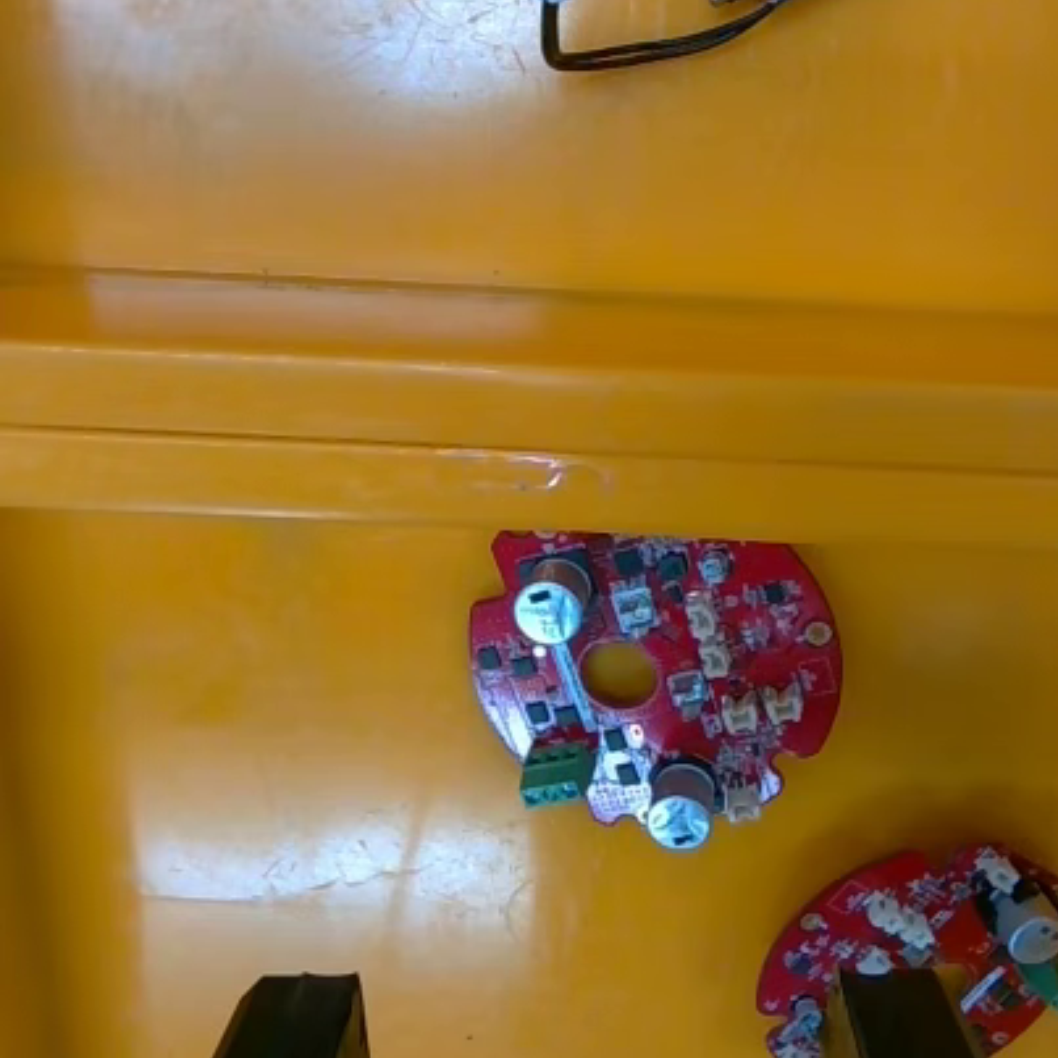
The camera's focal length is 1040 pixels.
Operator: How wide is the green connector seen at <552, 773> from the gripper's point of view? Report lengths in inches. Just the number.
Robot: 0.7
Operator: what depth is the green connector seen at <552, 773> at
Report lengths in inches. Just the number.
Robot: 10.1
